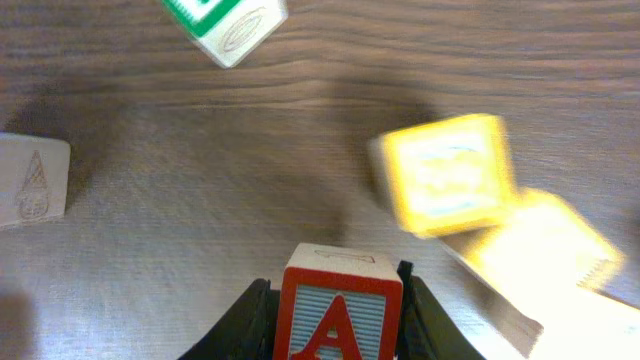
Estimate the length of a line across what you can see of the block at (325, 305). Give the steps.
True span ≈ 2.8 cm
Opposite edges: (280, 300), (399, 314)
Span in pixels = √((399 − 280)² + (314 − 300)²) = 120 px
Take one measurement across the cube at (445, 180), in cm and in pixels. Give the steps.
True span ≈ 3.2 cm
Opposite edges: (433, 123), (456, 231)
Span in pixels = √((456 − 433)² + (231 − 123)²) = 110 px
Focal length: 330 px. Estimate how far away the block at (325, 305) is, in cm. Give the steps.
Depth = focal length × true span / span in pixels = 330 × 2.8 / 120 = 7.7 cm
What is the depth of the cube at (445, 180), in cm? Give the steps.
Depth = focal length × true span / span in pixels = 330 × 3.2 / 110 = 9.6 cm
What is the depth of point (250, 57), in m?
0.126
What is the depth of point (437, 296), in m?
0.126
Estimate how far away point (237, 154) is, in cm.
12.7
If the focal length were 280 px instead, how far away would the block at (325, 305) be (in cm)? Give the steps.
Depth = focal length × true span / span in pixels = 280 × 2.8 / 120 = 6.5 cm
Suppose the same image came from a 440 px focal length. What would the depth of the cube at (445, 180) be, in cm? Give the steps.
Depth = focal length × true span / span in pixels = 440 × 3.2 / 110 = 12.8 cm
